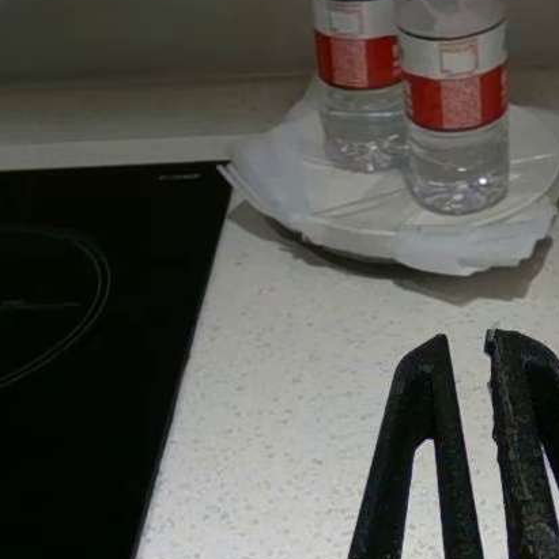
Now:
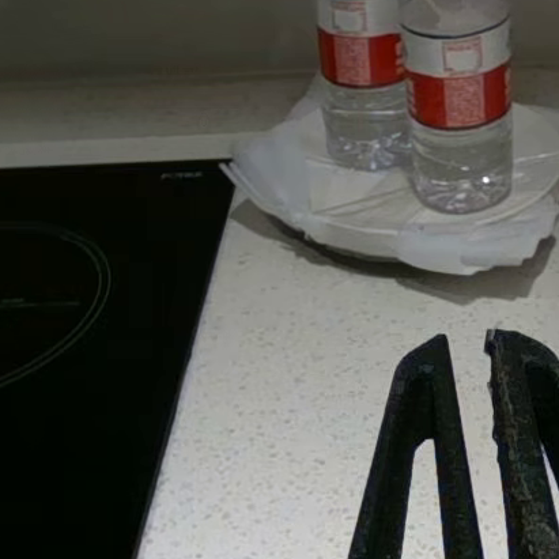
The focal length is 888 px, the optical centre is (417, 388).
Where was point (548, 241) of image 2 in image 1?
[545, 242]
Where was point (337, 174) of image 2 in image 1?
[335, 176]
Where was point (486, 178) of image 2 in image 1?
[483, 179]
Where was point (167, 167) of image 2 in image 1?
[165, 169]
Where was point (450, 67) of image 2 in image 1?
[447, 69]
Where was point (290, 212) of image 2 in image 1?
[287, 214]
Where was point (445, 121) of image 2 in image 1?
[442, 123]
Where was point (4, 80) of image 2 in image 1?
[2, 83]
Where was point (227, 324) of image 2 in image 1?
[225, 325]
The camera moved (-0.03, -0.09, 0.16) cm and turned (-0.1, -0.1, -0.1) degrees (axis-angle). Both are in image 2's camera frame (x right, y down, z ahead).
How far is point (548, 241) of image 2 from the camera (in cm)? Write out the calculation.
Match in image 1: (545, 242)
Lens distortion: small
Corrected for the turn = (545, 242) rotated by (0.1, 0.1, 0.1) degrees = (547, 241)
Parallax in x = 547 - 548 = -1 px, too small to triangulate
Estimated depth: about 58.1 cm
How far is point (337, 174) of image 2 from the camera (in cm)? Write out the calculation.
Match in image 1: (335, 176)
Lens distortion: small
Corrected for the turn = (335, 176) rotated by (0.1, 0.1, 0.1) degrees = (337, 174)
Parallax in x = 337 - 337 = 0 px, too small to triangulate
Estimated depth: about 58.8 cm
